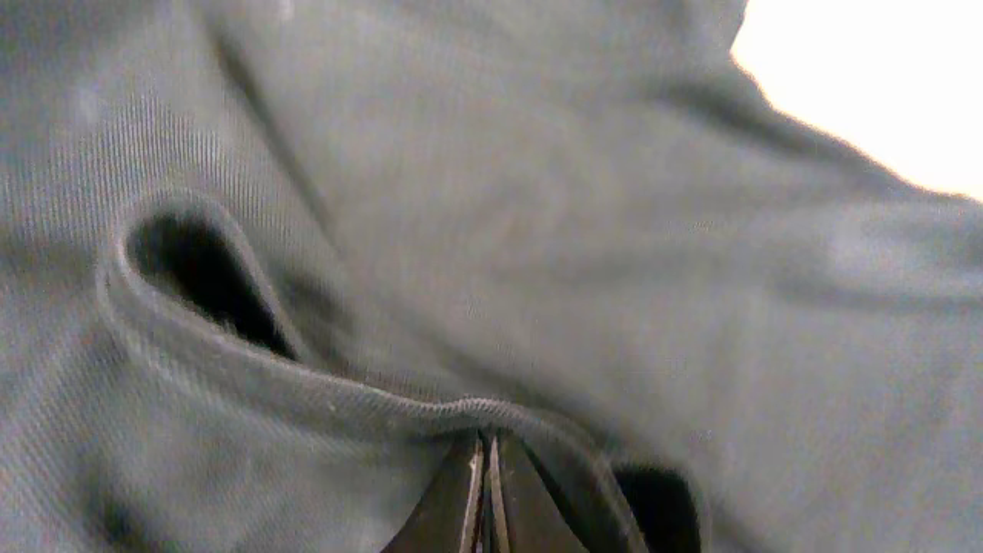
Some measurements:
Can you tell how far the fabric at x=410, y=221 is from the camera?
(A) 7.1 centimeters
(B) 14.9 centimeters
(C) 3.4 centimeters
(B) 14.9 centimeters
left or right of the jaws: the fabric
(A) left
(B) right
(A) left
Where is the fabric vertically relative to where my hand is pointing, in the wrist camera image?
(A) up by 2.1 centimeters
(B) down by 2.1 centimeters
(A) up by 2.1 centimeters
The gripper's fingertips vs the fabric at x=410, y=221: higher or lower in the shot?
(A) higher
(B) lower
(B) lower
